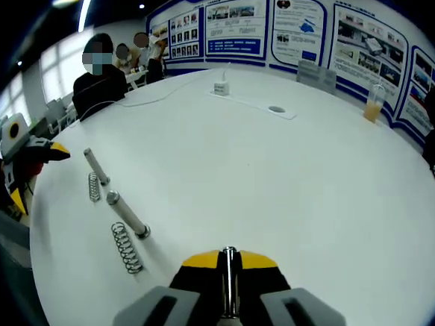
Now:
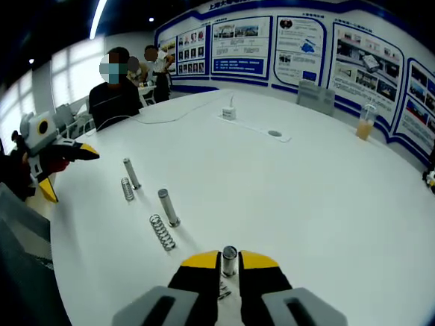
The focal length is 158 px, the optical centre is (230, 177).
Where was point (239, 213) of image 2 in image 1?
[231, 217]
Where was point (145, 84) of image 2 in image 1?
[136, 70]
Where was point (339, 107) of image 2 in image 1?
[340, 88]
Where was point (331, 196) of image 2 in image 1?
[350, 188]
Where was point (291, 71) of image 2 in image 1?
[289, 50]
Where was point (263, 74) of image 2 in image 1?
[260, 54]
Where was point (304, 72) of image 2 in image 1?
[304, 52]
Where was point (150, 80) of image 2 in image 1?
[141, 65]
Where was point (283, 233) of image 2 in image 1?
[294, 246]
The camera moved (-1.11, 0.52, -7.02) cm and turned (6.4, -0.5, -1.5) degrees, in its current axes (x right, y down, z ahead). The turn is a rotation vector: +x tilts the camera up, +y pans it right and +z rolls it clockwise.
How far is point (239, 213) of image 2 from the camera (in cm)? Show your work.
Match in image 1: (231, 217)
Lens distortion: small
With the camera's turn undone = (231, 217) rotated by (-6.4, 0.5, 1.5) degrees = (231, 236)
Shift in y = 236 - 213 = 23 px
Pixels from centre = 236 - 177 = 59 px
Depth = (focal length * move down - pixels from centre * move ahead) / shift = (158 * 0.52 - 59 * (-7.02)) / 23 = (82.16 - (-414.18)) / 23 = 496.34 / 23 = 21.6 cm
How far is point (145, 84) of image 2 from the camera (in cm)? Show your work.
Match in image 1: (136, 70)
Lens distortion: too large to triangulate
Depth by eye ≈ 181.1 cm
